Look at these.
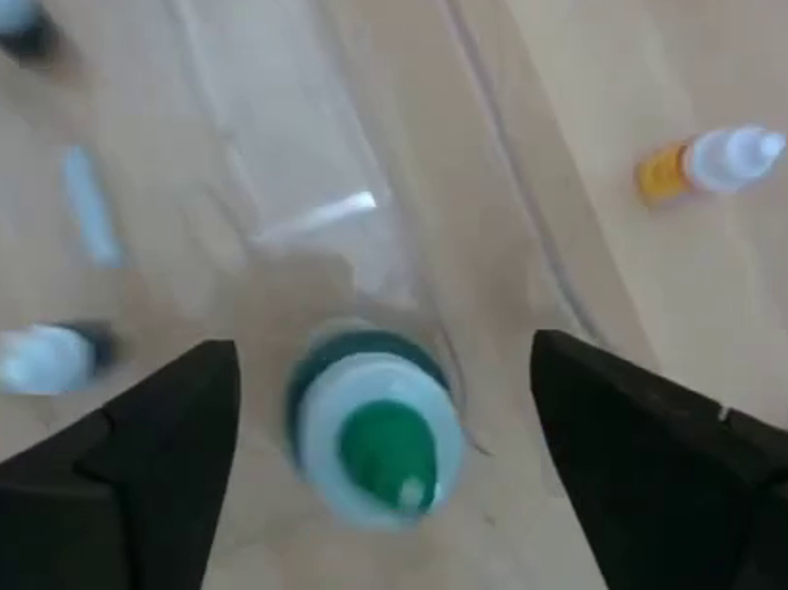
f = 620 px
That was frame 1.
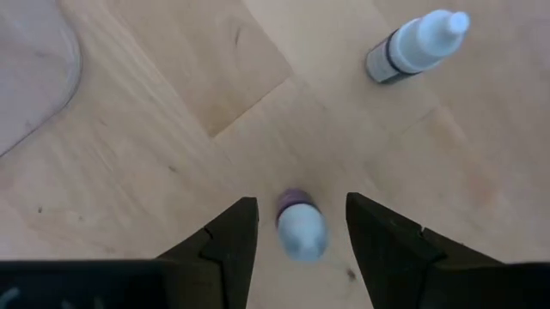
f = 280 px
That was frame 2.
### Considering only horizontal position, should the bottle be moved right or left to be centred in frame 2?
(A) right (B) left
(B) left

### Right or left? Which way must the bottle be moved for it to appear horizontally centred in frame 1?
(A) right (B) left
(B) left

